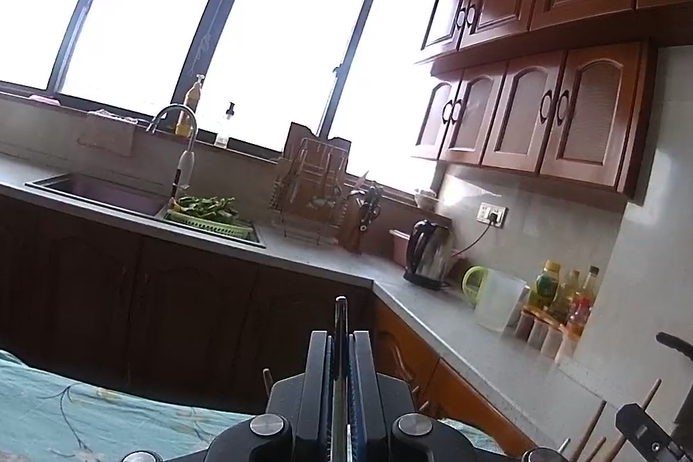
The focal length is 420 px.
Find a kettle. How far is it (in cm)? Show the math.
Pixel: (429, 240)
Endpoints: (406, 247), (450, 260)
Apparent size = sqrt((450 - 406)**2 + (260 - 247)**2) = 46 px
Real size ~ 17.0 cm
Depth = focal length * real size / apparent size = 420 * 17.0 / 46 = 155.2 cm
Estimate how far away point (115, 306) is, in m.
1.057
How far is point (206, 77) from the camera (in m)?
1.683
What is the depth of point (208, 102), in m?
1.703
